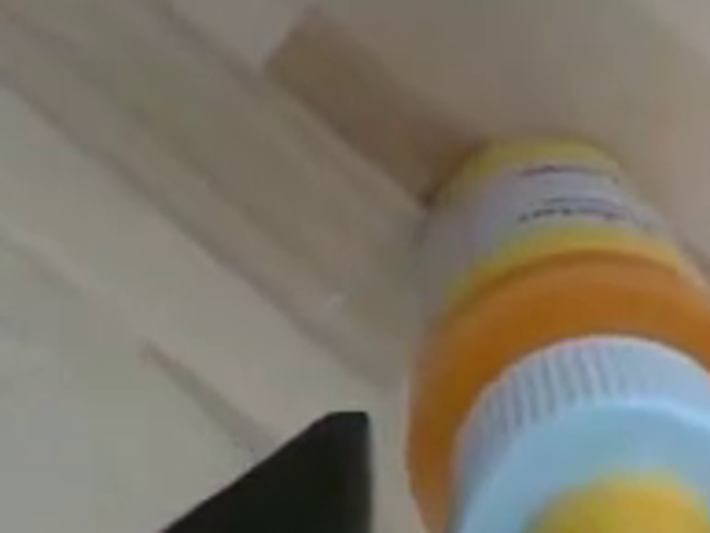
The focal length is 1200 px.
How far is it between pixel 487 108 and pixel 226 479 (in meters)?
0.073

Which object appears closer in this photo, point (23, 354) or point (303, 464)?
point (303, 464)

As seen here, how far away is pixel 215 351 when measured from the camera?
190mm

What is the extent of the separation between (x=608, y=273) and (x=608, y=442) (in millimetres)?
25

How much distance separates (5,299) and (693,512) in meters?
0.132

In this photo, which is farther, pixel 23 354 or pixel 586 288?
pixel 23 354

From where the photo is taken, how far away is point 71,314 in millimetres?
191

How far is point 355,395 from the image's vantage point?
0.190 m

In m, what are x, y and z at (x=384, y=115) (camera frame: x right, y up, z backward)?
(0.005, 0.022, -0.178)

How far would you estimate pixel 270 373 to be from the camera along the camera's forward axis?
19.0 centimetres

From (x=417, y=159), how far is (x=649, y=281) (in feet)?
0.247

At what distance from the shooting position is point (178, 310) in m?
0.189

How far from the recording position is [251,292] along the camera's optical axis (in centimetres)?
18.7

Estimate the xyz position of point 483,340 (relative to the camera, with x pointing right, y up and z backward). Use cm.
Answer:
(1.2, -0.7, -10.7)

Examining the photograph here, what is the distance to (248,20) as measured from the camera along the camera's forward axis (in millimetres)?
176

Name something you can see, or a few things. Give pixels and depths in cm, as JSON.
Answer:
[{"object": "upright yellow-capped bottle", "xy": [575, 446], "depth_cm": 8.8}]

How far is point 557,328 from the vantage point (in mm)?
102
